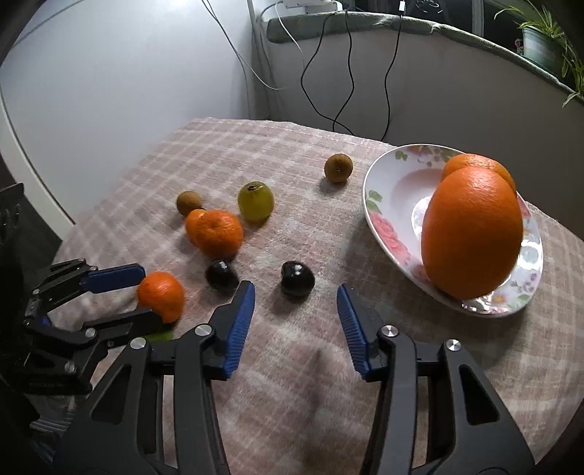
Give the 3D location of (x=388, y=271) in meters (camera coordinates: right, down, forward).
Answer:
(0.069, 0.030, 0.153)

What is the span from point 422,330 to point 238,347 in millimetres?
116

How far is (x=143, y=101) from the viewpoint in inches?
12.48

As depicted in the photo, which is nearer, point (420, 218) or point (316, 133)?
point (420, 218)

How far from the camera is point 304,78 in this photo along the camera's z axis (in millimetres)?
486

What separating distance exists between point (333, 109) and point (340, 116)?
2.5 cm

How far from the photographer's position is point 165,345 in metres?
0.068

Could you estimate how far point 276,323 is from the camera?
0.139 meters

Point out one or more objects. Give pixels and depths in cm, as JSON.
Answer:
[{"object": "flowered plate", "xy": [391, 223], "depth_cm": 15.3}]

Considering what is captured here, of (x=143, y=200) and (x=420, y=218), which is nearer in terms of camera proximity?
(x=420, y=218)

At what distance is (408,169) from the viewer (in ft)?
0.615

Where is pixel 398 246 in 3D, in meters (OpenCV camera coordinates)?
(0.069, 0.010, 0.135)

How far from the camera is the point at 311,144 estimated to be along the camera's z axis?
10.73 inches

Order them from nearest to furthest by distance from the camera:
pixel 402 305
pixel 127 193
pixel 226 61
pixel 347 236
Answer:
pixel 402 305 < pixel 347 236 < pixel 127 193 < pixel 226 61

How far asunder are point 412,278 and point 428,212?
0.123 ft

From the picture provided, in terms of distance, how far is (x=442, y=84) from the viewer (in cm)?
32.8

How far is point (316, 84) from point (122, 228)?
20.69 inches

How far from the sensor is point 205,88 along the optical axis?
42.8cm
